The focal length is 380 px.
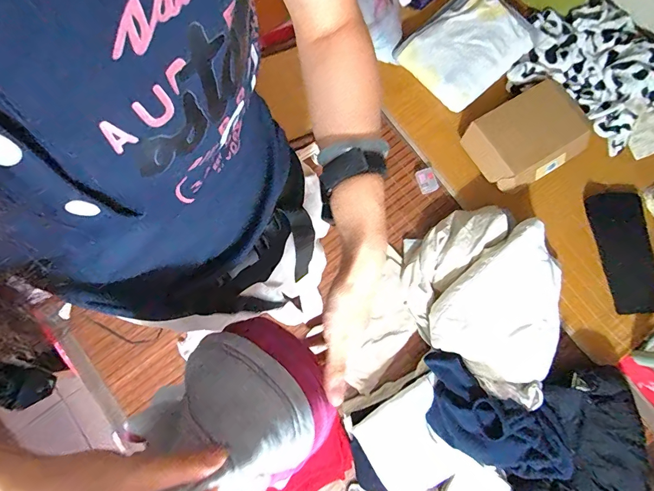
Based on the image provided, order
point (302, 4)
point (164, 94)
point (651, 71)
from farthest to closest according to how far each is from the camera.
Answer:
point (651, 71) → point (302, 4) → point (164, 94)

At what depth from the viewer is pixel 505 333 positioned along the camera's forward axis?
114.6 cm

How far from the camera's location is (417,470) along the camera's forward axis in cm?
111.5

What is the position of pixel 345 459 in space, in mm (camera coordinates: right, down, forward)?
(60, 675, 1185)

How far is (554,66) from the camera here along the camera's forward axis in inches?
55.55

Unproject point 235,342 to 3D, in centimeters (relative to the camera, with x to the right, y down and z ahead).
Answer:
(-9.1, 9.8, 38.3)

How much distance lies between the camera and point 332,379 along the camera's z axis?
0.34 metres

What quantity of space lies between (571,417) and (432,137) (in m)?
1.03

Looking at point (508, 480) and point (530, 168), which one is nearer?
point (508, 480)

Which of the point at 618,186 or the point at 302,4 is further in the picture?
the point at 618,186

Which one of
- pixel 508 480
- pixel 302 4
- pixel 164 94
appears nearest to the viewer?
pixel 164 94

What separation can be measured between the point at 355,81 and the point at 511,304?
3.403 ft

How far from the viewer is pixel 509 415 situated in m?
1.06

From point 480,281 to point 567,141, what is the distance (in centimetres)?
63.1

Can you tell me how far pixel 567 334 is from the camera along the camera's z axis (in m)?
1.27

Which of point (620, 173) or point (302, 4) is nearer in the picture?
point (302, 4)

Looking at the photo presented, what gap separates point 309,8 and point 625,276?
1428mm

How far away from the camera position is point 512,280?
117.2 centimetres

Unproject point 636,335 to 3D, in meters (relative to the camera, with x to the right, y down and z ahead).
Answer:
(1.017, 0.294, 1.204)

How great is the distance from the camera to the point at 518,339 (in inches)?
45.01

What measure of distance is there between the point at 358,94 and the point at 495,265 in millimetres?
1002

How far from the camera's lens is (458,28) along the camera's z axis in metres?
1.46

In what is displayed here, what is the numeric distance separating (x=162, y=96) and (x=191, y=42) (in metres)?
0.03
